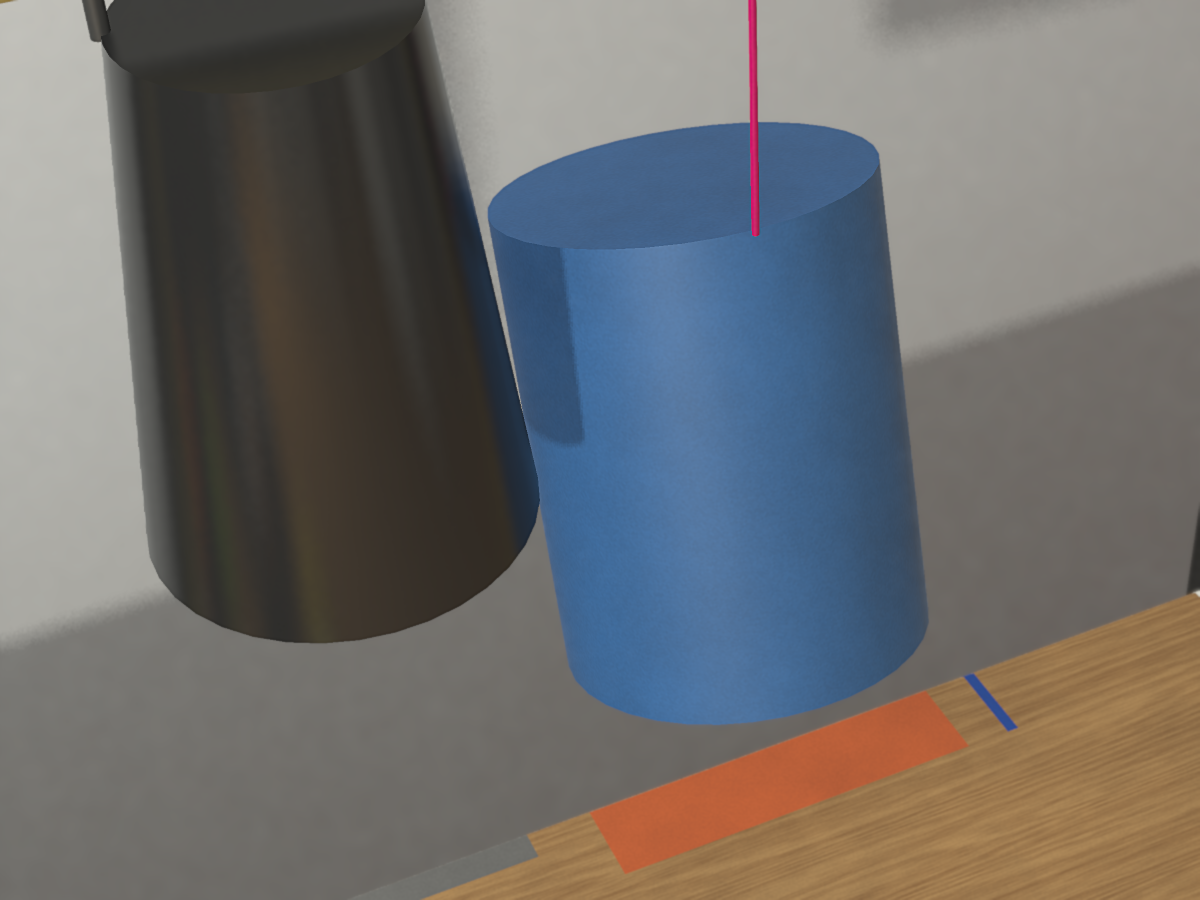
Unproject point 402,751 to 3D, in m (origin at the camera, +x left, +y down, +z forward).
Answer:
(0.100, 0.152, 1.140)

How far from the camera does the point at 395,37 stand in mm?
347

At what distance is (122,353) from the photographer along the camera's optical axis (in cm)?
93.8

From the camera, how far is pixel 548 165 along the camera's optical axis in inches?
18.98

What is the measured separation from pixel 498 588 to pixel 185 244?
75.5cm

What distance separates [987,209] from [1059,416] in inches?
6.12

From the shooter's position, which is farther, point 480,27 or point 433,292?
point 480,27

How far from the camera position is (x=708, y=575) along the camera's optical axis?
447 millimetres

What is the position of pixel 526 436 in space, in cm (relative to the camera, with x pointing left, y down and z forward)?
(1.3, -0.2, 41.3)

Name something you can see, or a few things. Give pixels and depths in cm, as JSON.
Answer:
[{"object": "mug", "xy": [716, 418], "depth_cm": 43.4}]

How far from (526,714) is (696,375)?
0.749 meters

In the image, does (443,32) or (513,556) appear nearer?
(513,556)

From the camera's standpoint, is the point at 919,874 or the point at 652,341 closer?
the point at 652,341

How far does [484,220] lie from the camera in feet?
3.195

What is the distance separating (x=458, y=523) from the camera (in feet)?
1.281

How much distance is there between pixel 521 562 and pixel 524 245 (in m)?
0.670

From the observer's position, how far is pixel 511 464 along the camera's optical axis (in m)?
0.401

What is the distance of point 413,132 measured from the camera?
35.4 centimetres
